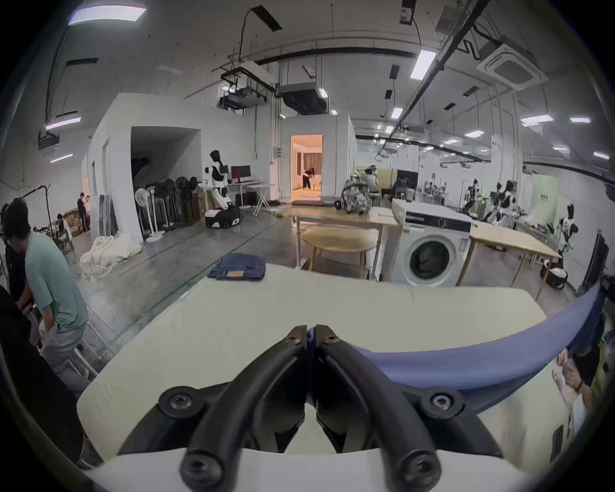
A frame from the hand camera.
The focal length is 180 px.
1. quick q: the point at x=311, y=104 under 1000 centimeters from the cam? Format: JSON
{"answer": true}
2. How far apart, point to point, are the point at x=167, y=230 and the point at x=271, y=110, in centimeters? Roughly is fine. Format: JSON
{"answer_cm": 463}
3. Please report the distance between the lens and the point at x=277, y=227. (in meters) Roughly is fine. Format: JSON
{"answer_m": 3.59}
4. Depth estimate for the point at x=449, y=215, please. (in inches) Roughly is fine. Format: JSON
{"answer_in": 41}
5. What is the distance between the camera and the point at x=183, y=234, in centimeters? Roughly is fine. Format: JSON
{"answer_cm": 326}
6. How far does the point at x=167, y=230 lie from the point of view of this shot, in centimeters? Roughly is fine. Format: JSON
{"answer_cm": 336}
